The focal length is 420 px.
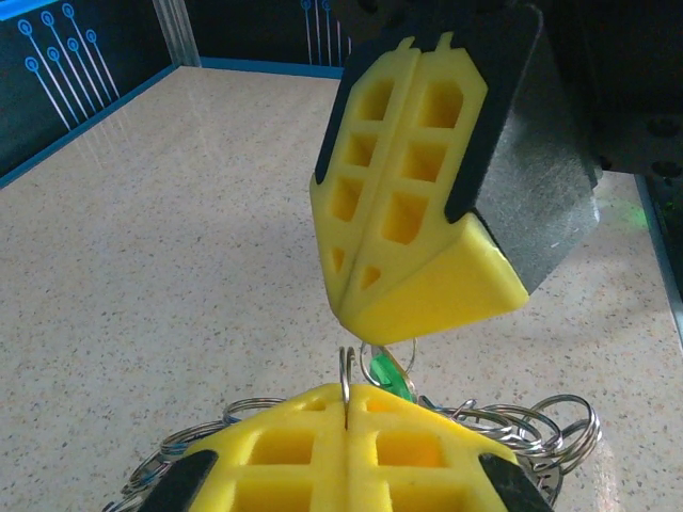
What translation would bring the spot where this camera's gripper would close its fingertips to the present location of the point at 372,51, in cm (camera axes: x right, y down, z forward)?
(0.6, -8.4, 0.8)

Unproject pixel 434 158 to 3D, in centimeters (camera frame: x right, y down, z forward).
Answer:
(1.9, -2.0, 8.4)

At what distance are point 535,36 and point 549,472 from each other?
0.839ft

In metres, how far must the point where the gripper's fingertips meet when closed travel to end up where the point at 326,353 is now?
0.226

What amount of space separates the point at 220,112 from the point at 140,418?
1.495ft

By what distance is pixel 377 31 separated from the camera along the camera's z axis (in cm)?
11.7

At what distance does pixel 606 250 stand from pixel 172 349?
38.7cm

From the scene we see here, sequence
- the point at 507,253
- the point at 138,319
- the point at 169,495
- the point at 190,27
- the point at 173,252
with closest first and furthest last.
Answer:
the point at 169,495
the point at 507,253
the point at 138,319
the point at 173,252
the point at 190,27

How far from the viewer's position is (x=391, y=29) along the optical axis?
10.0 centimetres

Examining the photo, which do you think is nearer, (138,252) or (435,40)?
(435,40)

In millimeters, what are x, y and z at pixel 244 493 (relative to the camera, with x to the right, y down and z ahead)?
(-14, 34, 59)

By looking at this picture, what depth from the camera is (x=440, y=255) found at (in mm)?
76

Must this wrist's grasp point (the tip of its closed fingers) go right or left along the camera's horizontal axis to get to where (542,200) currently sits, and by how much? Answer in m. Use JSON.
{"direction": "right", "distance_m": 0.040}

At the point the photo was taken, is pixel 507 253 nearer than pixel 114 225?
Yes

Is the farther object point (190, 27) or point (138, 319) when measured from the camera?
point (190, 27)

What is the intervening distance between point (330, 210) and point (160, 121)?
587 millimetres

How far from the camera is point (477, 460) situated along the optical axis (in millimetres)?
61

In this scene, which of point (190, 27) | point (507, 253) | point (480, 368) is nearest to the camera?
point (507, 253)

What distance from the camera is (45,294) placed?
370 millimetres

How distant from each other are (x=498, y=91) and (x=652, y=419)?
0.297 metres

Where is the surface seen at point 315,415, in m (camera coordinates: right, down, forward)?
(-0.005, 0.029, 0.075)

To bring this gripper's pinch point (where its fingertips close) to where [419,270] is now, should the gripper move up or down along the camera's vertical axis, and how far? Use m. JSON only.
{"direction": "up", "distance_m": 0.031}

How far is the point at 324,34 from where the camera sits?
69.2 cm

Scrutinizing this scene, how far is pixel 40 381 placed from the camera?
0.309 meters

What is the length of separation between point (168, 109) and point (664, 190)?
64.3 centimetres

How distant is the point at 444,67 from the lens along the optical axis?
82 mm

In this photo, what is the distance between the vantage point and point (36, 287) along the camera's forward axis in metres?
0.377
